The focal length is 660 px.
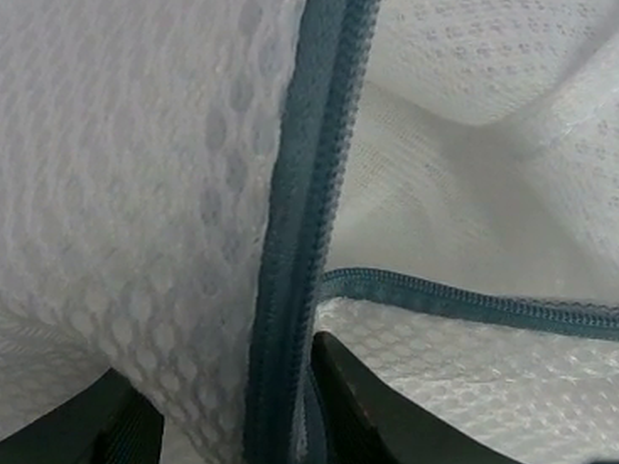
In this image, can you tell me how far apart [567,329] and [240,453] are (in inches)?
4.22

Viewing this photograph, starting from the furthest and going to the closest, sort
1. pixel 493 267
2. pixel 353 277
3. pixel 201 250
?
pixel 493 267, pixel 353 277, pixel 201 250

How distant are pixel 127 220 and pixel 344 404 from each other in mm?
47

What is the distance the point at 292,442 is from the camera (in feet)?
0.359

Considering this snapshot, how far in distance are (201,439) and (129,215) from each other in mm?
40

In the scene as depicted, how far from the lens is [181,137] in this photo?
0.109 metres

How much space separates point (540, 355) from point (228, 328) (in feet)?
0.355

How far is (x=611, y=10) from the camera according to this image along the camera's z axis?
188 mm

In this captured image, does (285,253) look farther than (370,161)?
No

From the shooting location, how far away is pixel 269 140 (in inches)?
4.05

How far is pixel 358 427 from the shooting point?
9.4 cm

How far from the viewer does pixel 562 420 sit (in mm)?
189

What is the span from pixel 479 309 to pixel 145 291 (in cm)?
9.7

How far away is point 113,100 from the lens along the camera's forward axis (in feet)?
0.374

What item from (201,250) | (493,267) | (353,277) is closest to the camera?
(201,250)

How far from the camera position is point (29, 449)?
0.263 ft

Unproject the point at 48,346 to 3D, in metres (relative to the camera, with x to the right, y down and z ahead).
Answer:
(-0.053, 0.023, 0.130)

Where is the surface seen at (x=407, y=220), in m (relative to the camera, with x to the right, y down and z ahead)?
(0.025, -0.003, 0.178)

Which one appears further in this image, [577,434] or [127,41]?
[577,434]

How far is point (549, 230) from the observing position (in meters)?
0.189

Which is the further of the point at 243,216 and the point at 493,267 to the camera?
the point at 493,267

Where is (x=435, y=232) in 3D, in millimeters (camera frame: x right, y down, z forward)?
(34, 0, 182)
